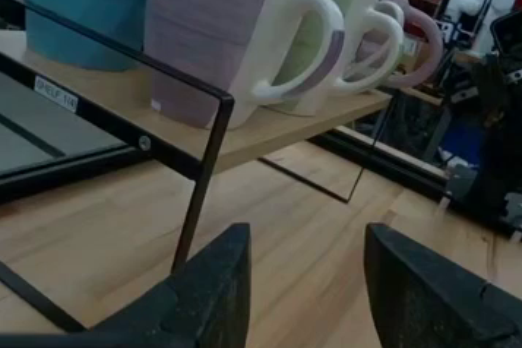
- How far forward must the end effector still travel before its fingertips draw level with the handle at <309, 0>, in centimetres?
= 15.1
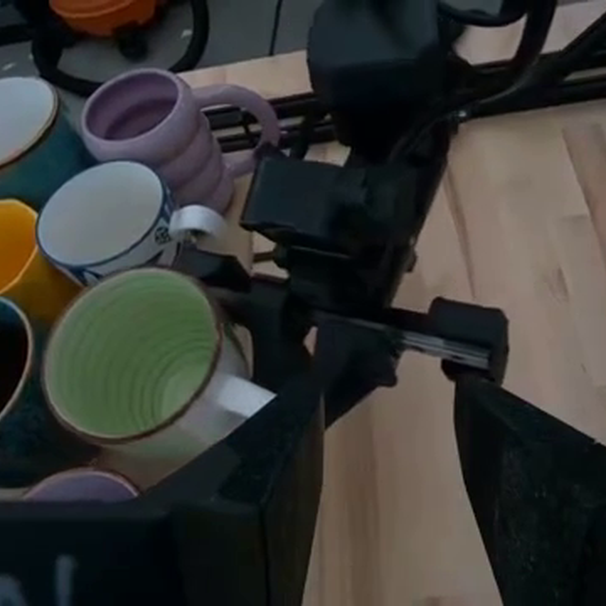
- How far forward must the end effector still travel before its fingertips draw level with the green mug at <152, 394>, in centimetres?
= 14.5
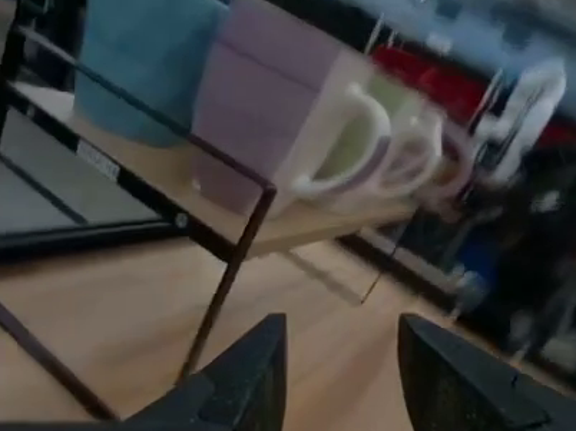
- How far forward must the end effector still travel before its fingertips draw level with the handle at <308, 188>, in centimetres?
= 15.6
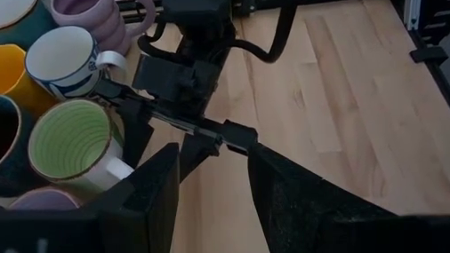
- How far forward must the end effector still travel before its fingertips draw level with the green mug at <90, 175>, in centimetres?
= 12.4
